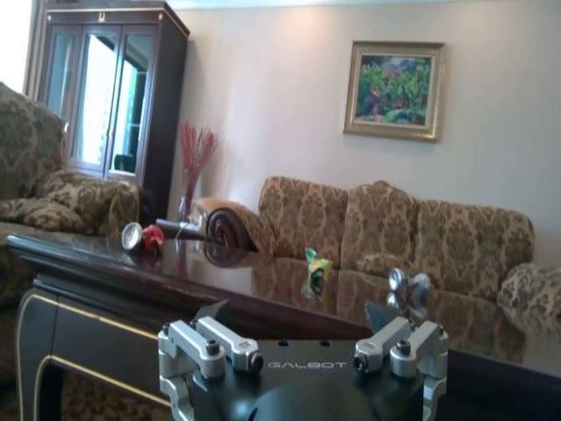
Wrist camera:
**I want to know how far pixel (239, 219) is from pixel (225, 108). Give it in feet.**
4.6

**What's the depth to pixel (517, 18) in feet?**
7.6

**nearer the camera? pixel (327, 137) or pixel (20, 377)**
pixel (20, 377)

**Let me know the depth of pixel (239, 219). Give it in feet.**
6.1

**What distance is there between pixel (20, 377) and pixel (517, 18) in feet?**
11.0

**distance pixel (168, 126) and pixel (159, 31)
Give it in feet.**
2.2

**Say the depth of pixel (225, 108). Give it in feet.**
9.6

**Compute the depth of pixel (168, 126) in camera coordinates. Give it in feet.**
9.6

